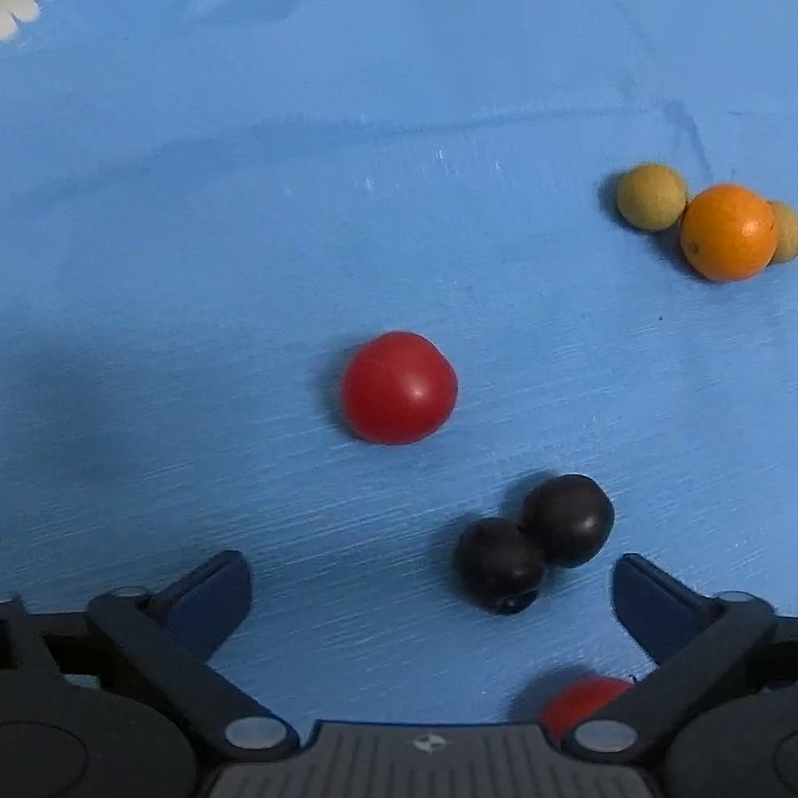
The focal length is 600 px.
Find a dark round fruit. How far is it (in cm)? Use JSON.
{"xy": [567, 515], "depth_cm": 15.8}
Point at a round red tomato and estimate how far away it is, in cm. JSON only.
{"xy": [399, 384], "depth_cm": 15.3}
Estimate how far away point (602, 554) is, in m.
0.173
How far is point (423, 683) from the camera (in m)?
0.157
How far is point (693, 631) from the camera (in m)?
0.100
